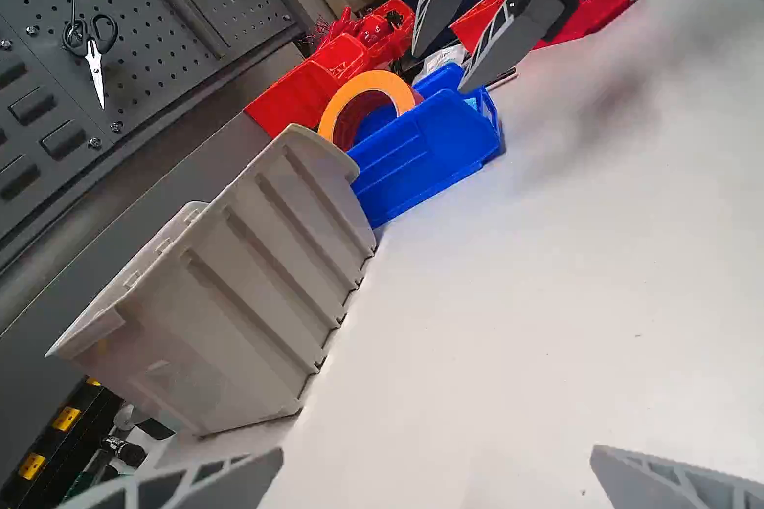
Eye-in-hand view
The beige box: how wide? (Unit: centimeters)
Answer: 23.4 centimetres
